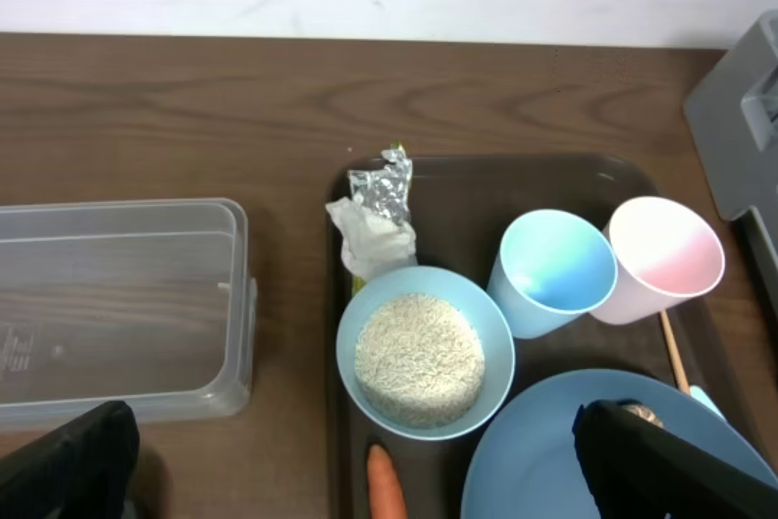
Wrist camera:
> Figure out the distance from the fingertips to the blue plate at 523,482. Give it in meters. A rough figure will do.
0.27 metres
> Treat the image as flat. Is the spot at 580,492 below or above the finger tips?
below
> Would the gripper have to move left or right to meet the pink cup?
right
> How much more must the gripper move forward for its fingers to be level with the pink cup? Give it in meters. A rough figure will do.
0.24 metres
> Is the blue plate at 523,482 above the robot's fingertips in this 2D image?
no
